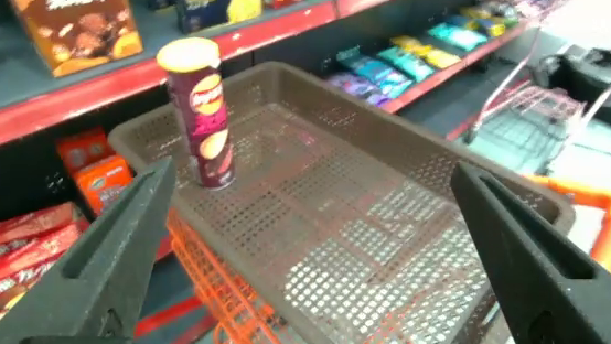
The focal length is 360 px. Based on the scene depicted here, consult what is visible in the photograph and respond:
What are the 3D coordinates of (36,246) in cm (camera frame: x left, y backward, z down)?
(46.9, -60.5, 13.0)

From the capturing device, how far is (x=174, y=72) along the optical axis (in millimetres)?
378

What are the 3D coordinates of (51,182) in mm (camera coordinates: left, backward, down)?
(548, -751, 22)

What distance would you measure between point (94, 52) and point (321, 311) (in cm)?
45.4

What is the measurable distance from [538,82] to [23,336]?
227.9 centimetres

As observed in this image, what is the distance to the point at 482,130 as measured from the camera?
1.644 meters

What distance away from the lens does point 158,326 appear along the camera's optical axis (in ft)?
3.266

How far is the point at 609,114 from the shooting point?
1859 mm

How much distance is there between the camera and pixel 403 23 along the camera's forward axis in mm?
1287

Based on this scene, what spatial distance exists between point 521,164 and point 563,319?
167.5 cm

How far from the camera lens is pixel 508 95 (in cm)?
173.1

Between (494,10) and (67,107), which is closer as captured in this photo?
(67,107)

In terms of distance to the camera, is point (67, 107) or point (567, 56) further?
point (567, 56)

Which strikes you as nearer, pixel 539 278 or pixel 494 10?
pixel 539 278

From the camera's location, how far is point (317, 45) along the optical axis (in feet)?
3.417

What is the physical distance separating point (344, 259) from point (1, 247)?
0.596 m

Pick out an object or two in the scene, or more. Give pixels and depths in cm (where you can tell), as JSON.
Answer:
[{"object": "cart", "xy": [248, 313]}, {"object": "tray can", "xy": [202, 115], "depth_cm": 41.6}]

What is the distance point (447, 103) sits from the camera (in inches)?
62.27
